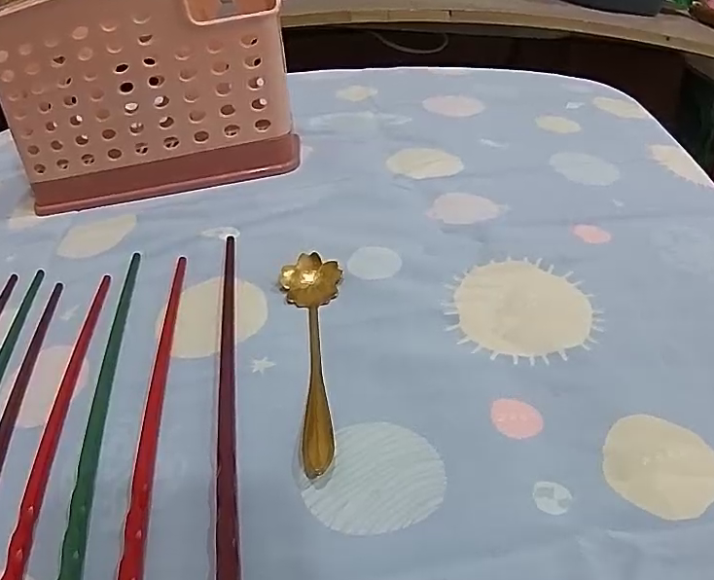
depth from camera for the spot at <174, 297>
Approx. 280 millimetres
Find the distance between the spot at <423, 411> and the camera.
Approx. 217 millimetres
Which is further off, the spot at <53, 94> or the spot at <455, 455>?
The spot at <53, 94>
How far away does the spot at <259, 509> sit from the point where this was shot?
Approx. 188 millimetres
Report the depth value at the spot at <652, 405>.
Approx. 212 millimetres
